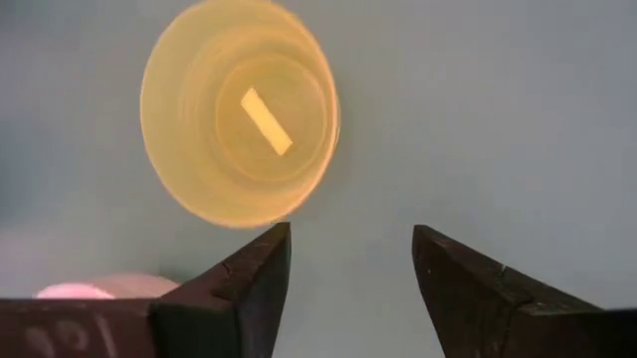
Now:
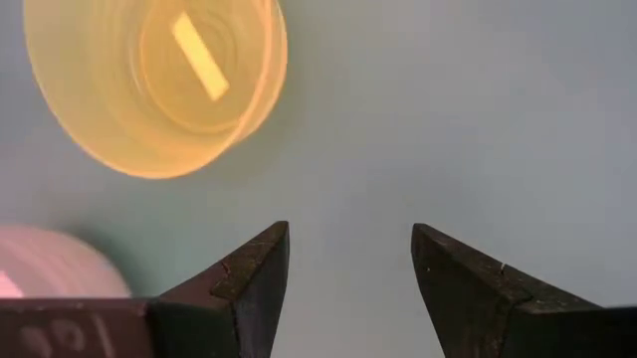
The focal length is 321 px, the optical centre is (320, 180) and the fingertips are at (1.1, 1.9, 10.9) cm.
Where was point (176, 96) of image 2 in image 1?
[248, 155]
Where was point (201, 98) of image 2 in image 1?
[268, 154]
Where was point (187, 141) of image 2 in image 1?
[262, 191]
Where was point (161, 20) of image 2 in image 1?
[232, 96]
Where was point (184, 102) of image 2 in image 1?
[255, 159]
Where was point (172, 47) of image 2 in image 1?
[242, 116]
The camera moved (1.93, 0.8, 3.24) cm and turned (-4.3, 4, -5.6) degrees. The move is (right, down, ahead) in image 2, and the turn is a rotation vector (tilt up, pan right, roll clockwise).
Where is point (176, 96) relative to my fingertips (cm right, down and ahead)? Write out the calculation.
In image 1: (248, 155)
Lens distortion: small
Corrected for the turn = (248, 155) rotated by (4.3, -4, 5.6) degrees = (227, 122)
Parallax in x = 227 - 176 = 51 px
Pixels from centre = 227 - 320 = -93 px
Depth = (focal length · move right - pixels from centre · move ahead) / parallax = (321 · 1.93 - (-93) · 3.24) / 51 = (619.53 - (-301.32)) / 51 = 920.85 / 51 = 18.1 cm
Right of the camera = (x - centre x) · depth / focal length = (176 - 320) · 18.1 / 321 = -8.1 cm
Down from the camera = (y - centre y) · depth / focal length = (96 - 180) · 18.1 / 321 = -4.7 cm
From the fingertips = (right, down, depth) - fingertips = (-8.1, -4.7, 18.1) - (1.1, 1.9, 10.9) = (-9.2, -6.6, 7.2) cm
Between the fingers? no
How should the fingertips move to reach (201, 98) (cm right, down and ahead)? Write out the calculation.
In image 1: (268, 154)
Lens distortion: small
Corrected for the turn = (268, 154) rotated by (4.3, -4, 5.6) degrees = (248, 123)
Parallax in x = 248 - 201 = 47 px
Pixels from centre = 248 - 320 = -72 px
Depth = (focal length · move right - pixels from centre · move ahead) / parallax = (321 · 1.93 - (-72) · 3.24) / 47 = (619.53 - (-233.28)) / 47 = 852.81 / 47 = 18.1 cm
Right of the camera = (x - centre x) · depth / focal length = (201 - 320) · 18.1 / 321 = -6.7 cm
Down from the camera = (y - centre y) · depth / focal length = (98 - 180) · 18.1 / 321 = -4.6 cm
From the fingertips = (right, down, depth) - fingertips = (-6.7, -4.6, 18.1) - (1.1, 1.9, 10.9) = (-7.8, -6.5, 7.2) cm
Between the fingers? no
